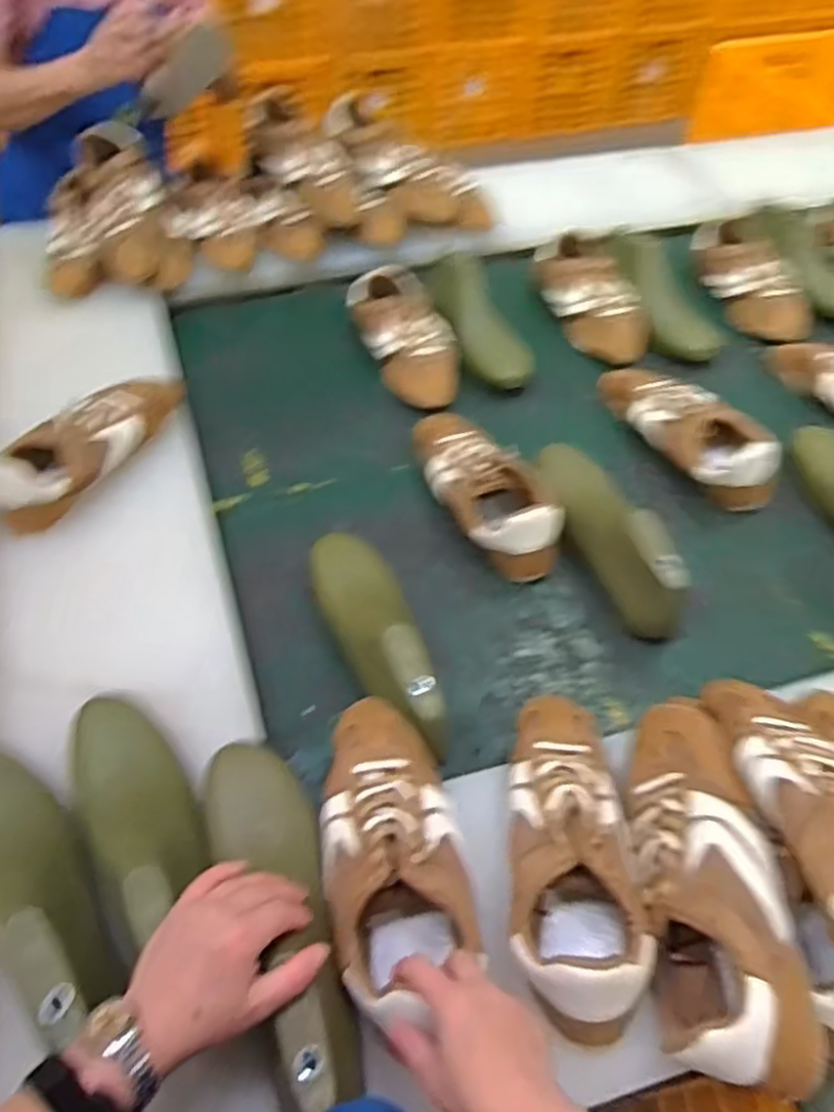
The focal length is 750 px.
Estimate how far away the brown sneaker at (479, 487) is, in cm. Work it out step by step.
Edges: (422, 418), (551, 572)
Physical size across the line of sight: about 23.5 cm
Size in the image = sqrt((551 - 422)^2 + (572 - 418)^2) = 201 px
Depth = focal length * physical size / size in the image = 750 * 23.5 / 201 = 87.7 cm
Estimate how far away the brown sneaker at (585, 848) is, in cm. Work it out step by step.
Edges: (530, 700), (613, 1043)
Physical size across the line of sight: about 27.5 cm
Size in the image = sqrt((613 - 530)^2 + (1043 - 700)^2) = 353 px
Depth = focal length * physical size / size in the image = 750 * 27.5 / 353 = 58.4 cm
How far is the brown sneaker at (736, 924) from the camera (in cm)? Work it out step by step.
Edges: (679, 698), (784, 1099)
Physical size across the line of sight: about 30.7 cm
Size in the image = sqrt((784 - 679)^2 + (1099 - 698)^2) = 415 px
Depth = focal length * physical size / size in the image = 750 * 30.7 / 415 = 55.5 cm
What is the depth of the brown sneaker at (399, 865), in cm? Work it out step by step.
Edges: (363, 699), (423, 1027)
Physical size across the line of sight: about 26.1 cm
Size in the image = sqrt((423 - 363)^2 + (1027 - 699)^2) = 333 px
Depth = focal length * physical size / size in the image = 750 * 26.1 / 333 = 58.8 cm
